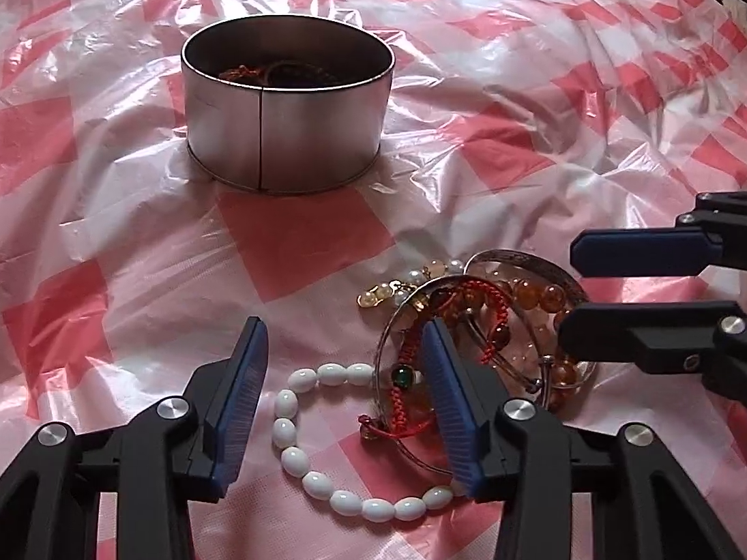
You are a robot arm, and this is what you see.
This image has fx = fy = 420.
By my estimate, the steel bowl is 6 inches from the camera.
The estimated depth of the red-and-white checked plastic sheet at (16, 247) from the camera is 5 inches.
The breadth of the steel bowl is about 3 inches.
